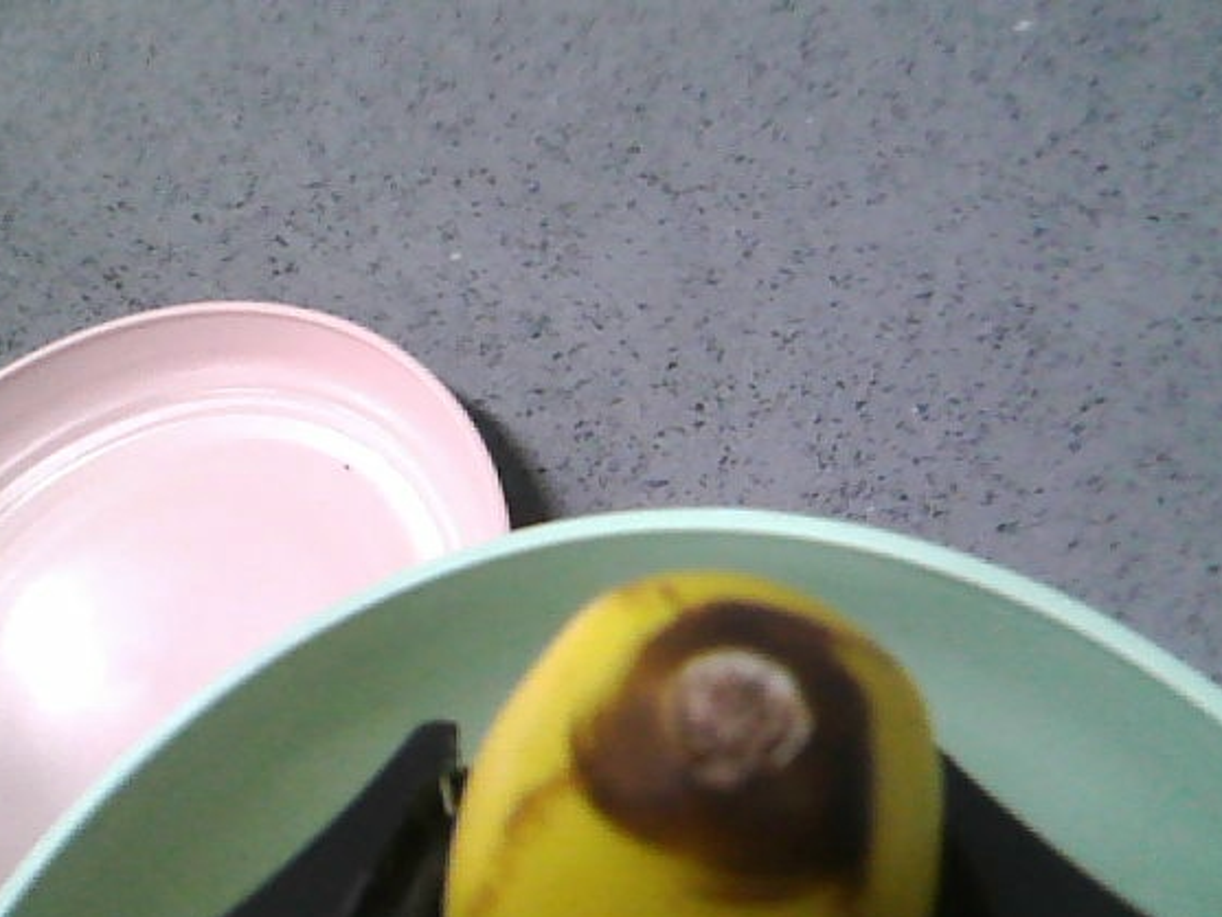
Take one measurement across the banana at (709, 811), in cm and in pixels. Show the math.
True size ≈ 3.9 cm
Endpoints: (459, 811), (942, 811)
Size in the image = 942 - 459 = 483 px
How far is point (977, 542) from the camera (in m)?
0.257
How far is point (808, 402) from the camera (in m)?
0.285
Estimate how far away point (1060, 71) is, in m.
0.333
